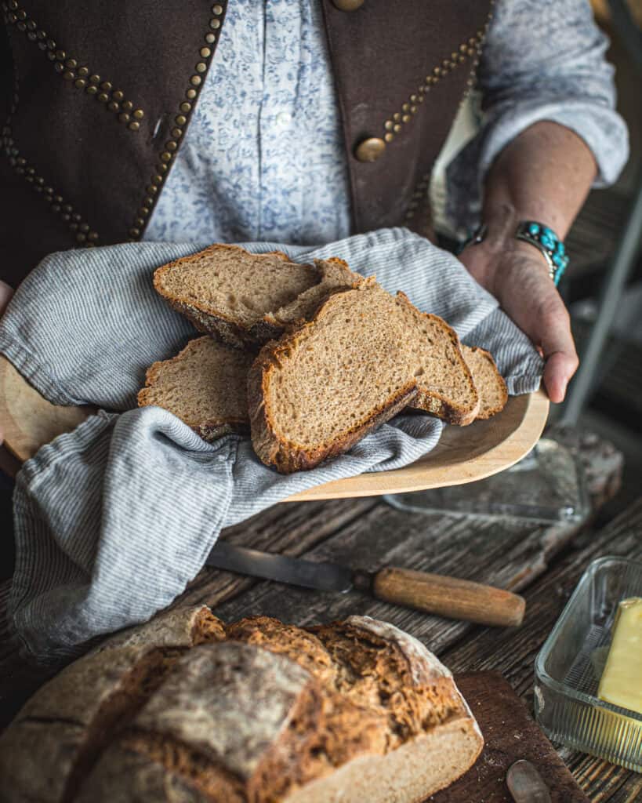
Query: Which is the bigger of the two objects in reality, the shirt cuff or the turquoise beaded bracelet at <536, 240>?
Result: the shirt cuff
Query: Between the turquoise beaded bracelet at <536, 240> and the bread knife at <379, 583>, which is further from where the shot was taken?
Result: the turquoise beaded bracelet
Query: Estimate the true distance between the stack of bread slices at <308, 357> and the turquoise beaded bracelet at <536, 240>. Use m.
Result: approx. 0.224 meters
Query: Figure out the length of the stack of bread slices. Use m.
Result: approx. 0.215 meters
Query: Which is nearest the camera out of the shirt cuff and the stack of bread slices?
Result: the stack of bread slices
